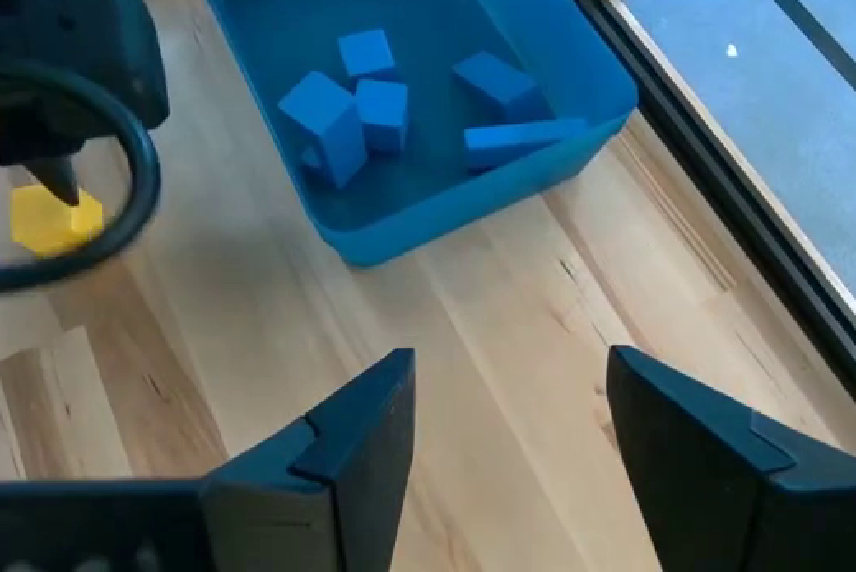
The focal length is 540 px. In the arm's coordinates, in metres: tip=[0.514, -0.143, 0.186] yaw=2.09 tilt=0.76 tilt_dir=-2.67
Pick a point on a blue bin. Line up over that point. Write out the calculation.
Blue bin: pixel (423, 210)
Where the gripper would land: (469, 448)
Offset right in the picture ≈ -0.026 m
Offset up in the picture ≈ 0.107 m
Picture right, in the arm's axes = (cos(yaw), sin(yaw)) = (cos(2.09), sin(2.09)) = (-0.496, 0.868)
Picture up, in the arm's axes = (-sin(yaw), cos(yaw)) = (-0.868, -0.496)
Move = offset right · picture right + offset up · picture up = -0.026 · (-0.496, 0.868) + 0.107 · (-0.868, -0.496) = (-0.080, -0.076) m
Goal = tip + move = (0.514, -0.143) + (-0.080, -0.076) = (0.434, -0.219) m
Distance to move = √((-0.080)² + (-0.076)²) = 0.110 m
Lined up to begin with (within 0.02 m)? 0.110 ≥ 0.02, so no
